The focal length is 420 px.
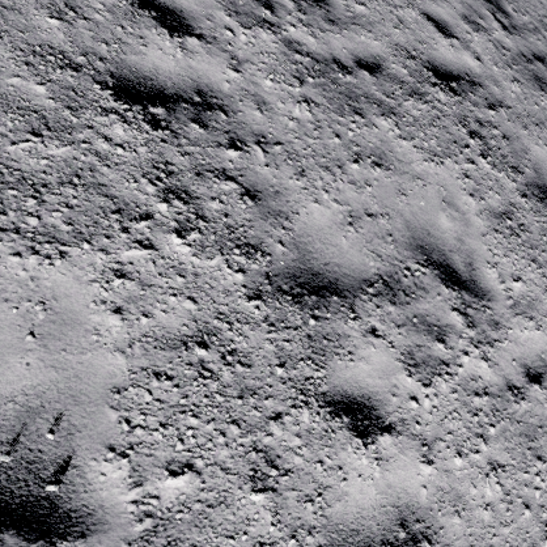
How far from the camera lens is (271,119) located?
13.8ft

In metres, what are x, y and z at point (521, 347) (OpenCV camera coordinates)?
(2.75, 0.82, 4.31)

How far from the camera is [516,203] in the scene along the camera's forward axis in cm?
514

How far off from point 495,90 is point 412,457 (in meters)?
5.41

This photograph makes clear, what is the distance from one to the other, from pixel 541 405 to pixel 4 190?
5167 mm

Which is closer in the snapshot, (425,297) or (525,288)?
(425,297)

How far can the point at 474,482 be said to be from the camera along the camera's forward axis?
3566 millimetres

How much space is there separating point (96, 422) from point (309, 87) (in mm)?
3784

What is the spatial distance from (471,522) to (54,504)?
319cm

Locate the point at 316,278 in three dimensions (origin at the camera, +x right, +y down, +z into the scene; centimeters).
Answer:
(40, 5, 373)

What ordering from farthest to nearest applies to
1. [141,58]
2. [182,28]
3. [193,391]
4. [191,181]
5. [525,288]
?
1. [525,288]
2. [182,28]
3. [141,58]
4. [191,181]
5. [193,391]

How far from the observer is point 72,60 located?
145 inches

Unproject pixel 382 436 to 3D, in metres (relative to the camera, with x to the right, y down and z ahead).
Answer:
(0.93, 1.37, 3.42)

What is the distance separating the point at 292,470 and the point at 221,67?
3.72 meters

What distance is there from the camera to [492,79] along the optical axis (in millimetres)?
6028

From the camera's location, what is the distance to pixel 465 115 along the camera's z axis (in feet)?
17.8

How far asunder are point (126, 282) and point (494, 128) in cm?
522

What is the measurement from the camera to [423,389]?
372cm

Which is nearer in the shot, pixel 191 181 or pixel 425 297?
pixel 191 181

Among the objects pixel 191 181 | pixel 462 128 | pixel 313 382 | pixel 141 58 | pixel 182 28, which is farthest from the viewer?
pixel 462 128

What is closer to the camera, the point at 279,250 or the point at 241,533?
the point at 241,533

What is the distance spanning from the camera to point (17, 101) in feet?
11.1

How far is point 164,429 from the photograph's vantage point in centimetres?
290
